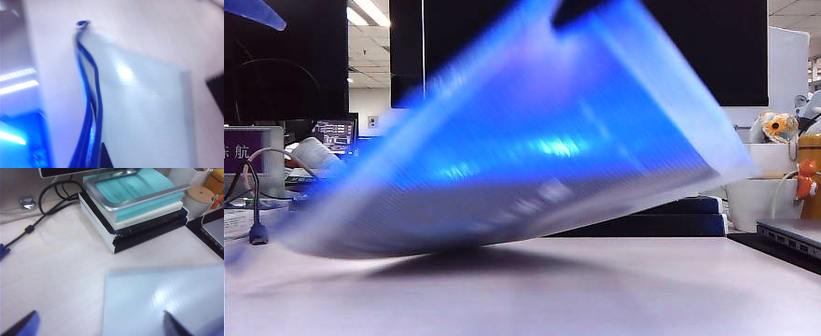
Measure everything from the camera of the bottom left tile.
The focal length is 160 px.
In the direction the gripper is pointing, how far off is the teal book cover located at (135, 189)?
About 41.9 centimeters.

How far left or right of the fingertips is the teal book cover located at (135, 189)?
Right by 6.2 centimeters.

